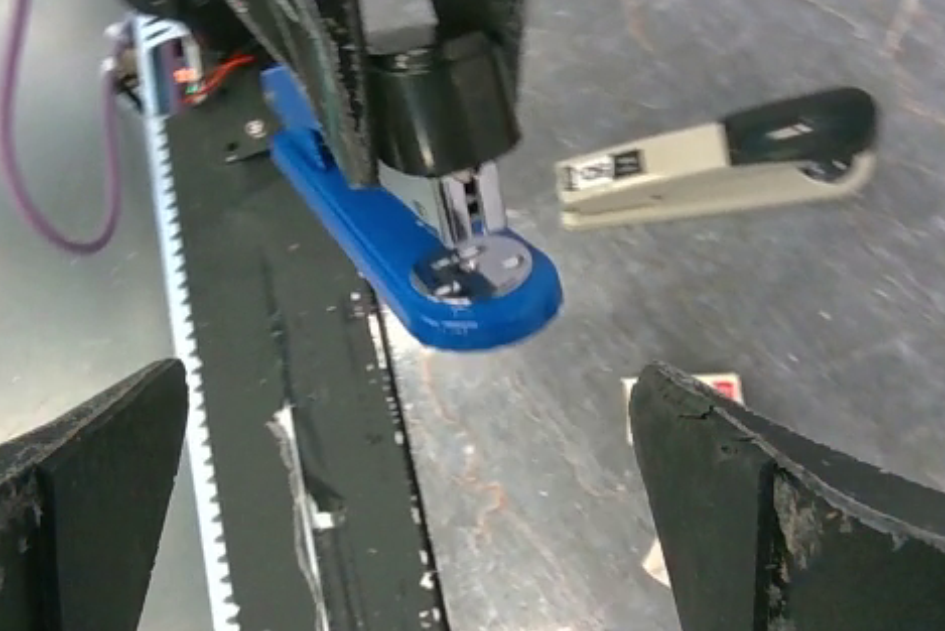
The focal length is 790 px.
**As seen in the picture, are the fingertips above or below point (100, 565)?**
Above.

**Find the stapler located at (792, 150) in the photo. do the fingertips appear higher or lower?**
Lower.

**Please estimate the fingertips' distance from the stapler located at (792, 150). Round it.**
27 cm.

